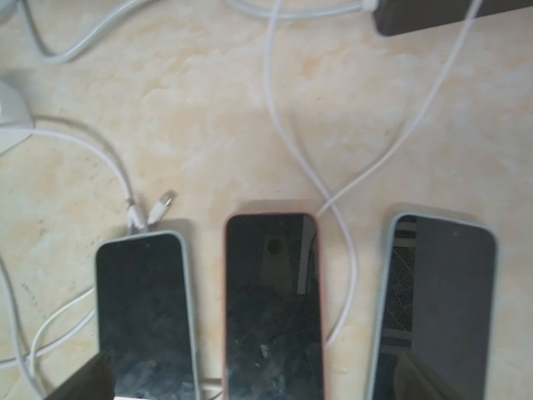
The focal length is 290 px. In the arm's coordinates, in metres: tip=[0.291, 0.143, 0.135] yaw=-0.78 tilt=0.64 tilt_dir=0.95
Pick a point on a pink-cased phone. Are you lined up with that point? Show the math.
Pink-cased phone: at (273, 312)
Spot straight below the gripper: (276, 293)
Gap right in the picture ≈ -0.003 m
Gap up in the picture ≈ -0.013 m
Picture right, in the arm's axes = (cos(yaw), sin(yaw)) = (cos(-0.78), sin(-0.78)) = (0.711, -0.703)
Picture up, in the arm's axes = (-sin(yaw), cos(yaw)) = (0.703, 0.711)
Move = gap right * picture right + gap up * picture up = -0.003 * (0.711, -0.703) + (-0.013) * (0.703, 0.711) = (-0.011, -0.007) m
Target = tip + move = (0.291, 0.143) + (-0.011, -0.007) = (0.280, 0.136) m
Length of the move = sqrt((-0.011)^2 + (-0.007)^2) = 0.013 m
Lined up (within 0.02 m)? 0.013 < 0.02, so yes
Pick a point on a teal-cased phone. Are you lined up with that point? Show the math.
Teal-cased phone: at (144, 312)
Spot straight below the gripper: (276, 293)
Gap right in the picture ≈ -0.100 m
Gap up in the picture ≈ -0.016 m
Picture right, in the arm's axes = (cos(yaw), sin(yaw)) = (cos(-0.78), sin(-0.78)) = (0.711, -0.703)
Picture up, in the arm's axes = (-sin(yaw), cos(yaw)) = (0.703, 0.711)
Move = gap right * picture right + gap up * picture up = -0.100 * (0.711, -0.703) + (-0.016) * (0.703, 0.711) = (-0.082, 0.059) m
Target = tip + move = (0.291, 0.143) + (-0.082, 0.059) = (0.209, 0.202) m
Length of the move = sqrt((-0.082)^2 + 0.059^2) = 0.101 m
Lined up (within 0.02 m)? 0.101 >= 0.02, so no
